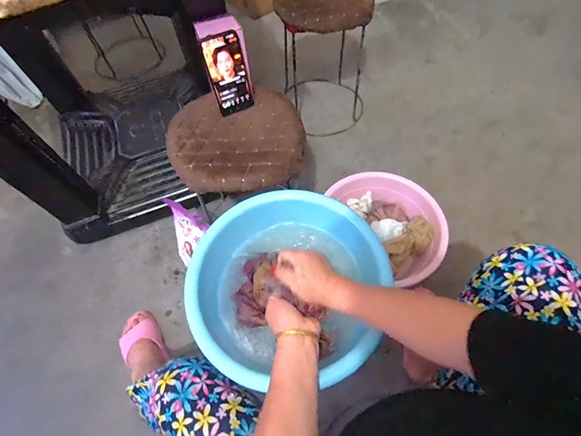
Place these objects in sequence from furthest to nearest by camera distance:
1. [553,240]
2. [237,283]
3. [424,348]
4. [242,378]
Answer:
[553,240], [237,283], [242,378], [424,348]

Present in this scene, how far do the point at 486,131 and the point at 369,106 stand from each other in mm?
515

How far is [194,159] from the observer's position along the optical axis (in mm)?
656

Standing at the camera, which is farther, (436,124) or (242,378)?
(436,124)

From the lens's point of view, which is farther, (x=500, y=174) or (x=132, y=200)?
(x=500, y=174)

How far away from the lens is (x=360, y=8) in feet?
3.050

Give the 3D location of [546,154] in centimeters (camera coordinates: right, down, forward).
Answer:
(107.8, -26.9, 134.1)

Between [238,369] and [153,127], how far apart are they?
100.8 centimetres

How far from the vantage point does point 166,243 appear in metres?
1.075

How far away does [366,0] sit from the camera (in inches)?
37.53

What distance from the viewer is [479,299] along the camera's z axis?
0.536m

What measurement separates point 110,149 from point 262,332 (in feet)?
3.081

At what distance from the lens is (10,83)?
134.8cm

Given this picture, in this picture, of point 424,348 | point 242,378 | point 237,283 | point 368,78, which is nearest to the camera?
point 424,348

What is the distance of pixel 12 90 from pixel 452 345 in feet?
5.977

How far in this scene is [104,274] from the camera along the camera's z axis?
3.400 feet

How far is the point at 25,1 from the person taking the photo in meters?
0.470

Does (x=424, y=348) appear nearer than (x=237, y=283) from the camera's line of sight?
Yes

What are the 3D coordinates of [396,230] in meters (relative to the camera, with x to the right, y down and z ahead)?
(0.317, 0.038, 0.948)

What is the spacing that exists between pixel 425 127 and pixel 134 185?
115.4cm

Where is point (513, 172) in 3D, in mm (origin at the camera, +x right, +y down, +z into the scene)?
(906, -184, 1294)

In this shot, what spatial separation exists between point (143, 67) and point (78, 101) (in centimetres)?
51.7

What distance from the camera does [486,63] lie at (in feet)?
4.949
